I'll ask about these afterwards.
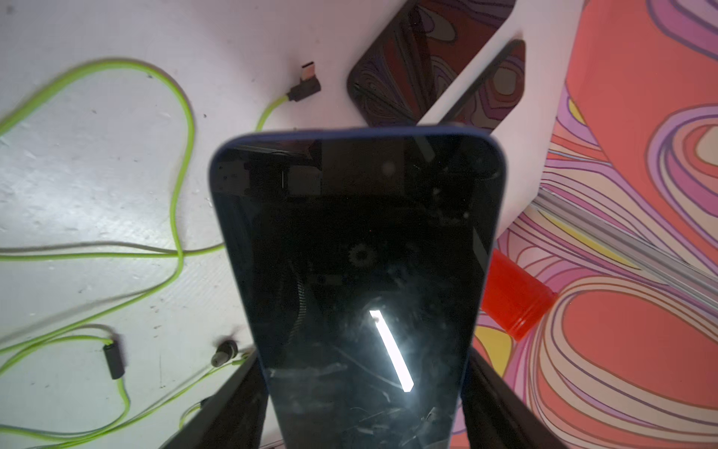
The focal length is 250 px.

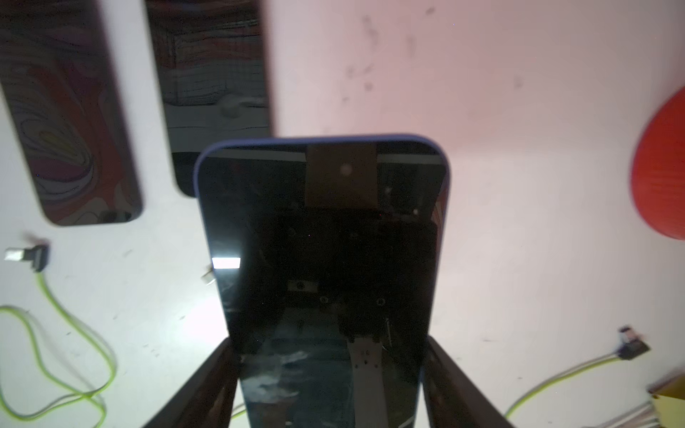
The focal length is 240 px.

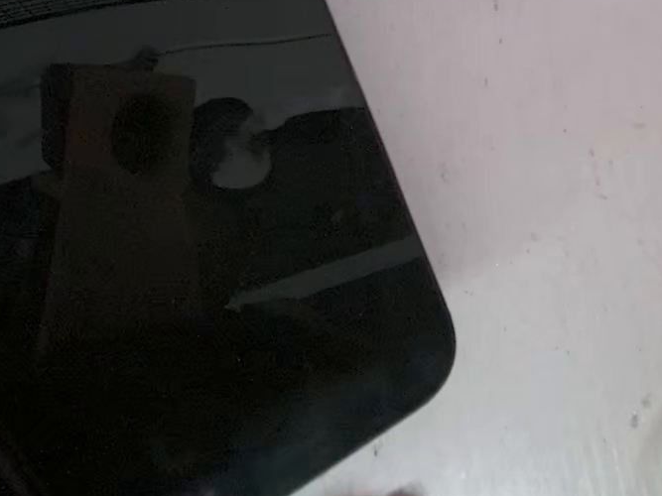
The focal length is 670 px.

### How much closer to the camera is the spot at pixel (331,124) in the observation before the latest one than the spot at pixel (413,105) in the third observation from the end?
3.3 cm

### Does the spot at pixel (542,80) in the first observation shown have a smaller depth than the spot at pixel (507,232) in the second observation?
no

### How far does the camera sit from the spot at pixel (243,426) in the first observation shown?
about 8.0 cm

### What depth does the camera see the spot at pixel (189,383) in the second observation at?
about 6.6 cm

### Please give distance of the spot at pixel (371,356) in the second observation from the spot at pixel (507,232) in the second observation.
about 15.5 cm

